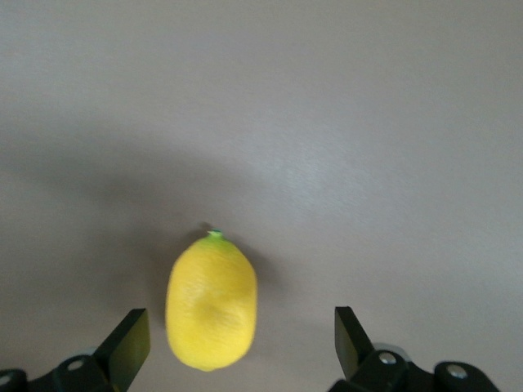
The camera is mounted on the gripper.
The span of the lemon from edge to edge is 2 inches.
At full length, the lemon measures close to 3 inches.
